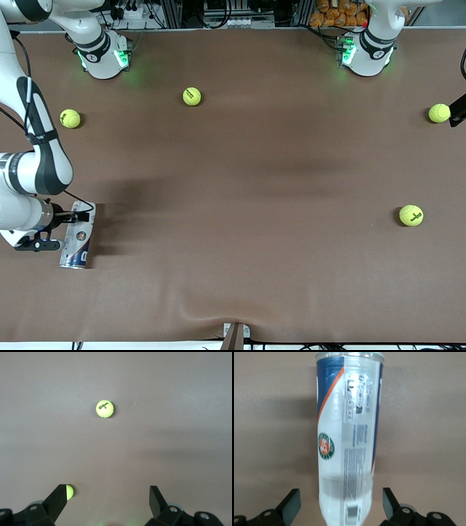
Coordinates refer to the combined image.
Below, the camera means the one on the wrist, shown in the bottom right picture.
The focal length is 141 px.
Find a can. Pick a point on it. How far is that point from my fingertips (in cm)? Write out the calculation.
Where the fingertips would meet: at (341, 490), depth ≈ 16.4 cm
Can: at (346, 435), depth ≈ 13.4 cm
Ahead = object depth - fingertip depth = 13.4 - 16.4 = -3.0 cm
Right of the fingertips ≈ 0.6 cm
Down from the fingertips ≈ -6.4 cm
Distance = √(ahead² + right² + down²) = √((-3.0)² + 0.6² + (-6.4)²) = 7.1 cm
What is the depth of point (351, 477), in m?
0.15
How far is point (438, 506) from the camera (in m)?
0.24
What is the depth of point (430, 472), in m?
0.22
